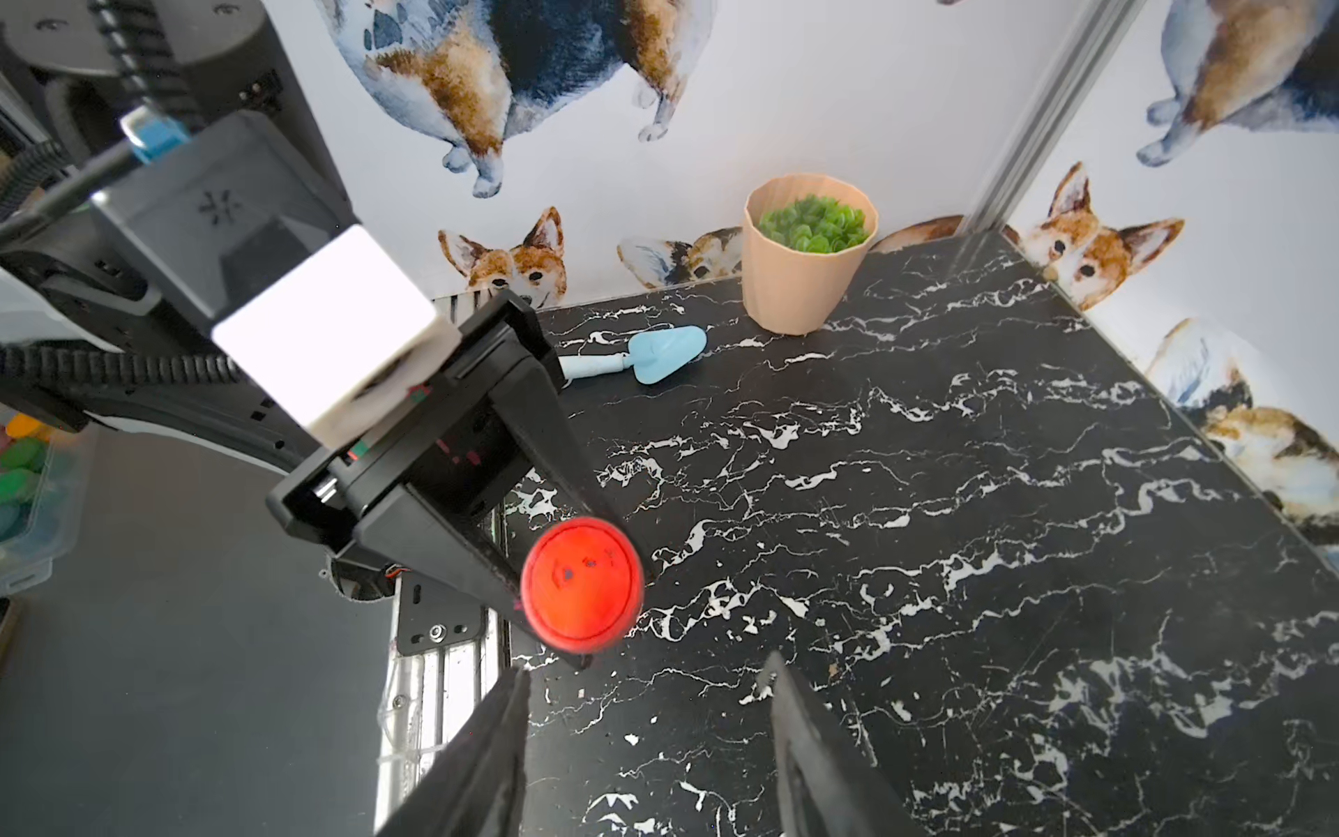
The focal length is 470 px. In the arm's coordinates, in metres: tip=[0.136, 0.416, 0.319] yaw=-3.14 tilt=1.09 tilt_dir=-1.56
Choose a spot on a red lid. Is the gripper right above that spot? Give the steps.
Red lid: pixel (583, 568)
Spot straight below the gripper: (660, 764)
Gap right in the image ≈ -0.020 m
Gap up in the image ≈ 0.030 m
Image right, in the arm's axes = (cos(yaw), sin(yaw)) = (cos(-3.14), sin(-3.14)) = (-1.000, -0.002)
Image up, in the arm's axes = (-sin(yaw), cos(yaw)) = (0.002, -1.000)
Move = gap right × image right + gap up × image up = -0.020 × (-1.000, -0.002) + 0.030 × (0.002, -1.000) = (0.020, -0.030) m
New position = tip + move = (0.136, 0.416) + (0.020, -0.030) = (0.156, 0.386) m
Distance to move = √(0.020² + (-0.030)²) = 0.036 m
Lined up (within 0.02 m)? 0.036 ≥ 0.02, so no
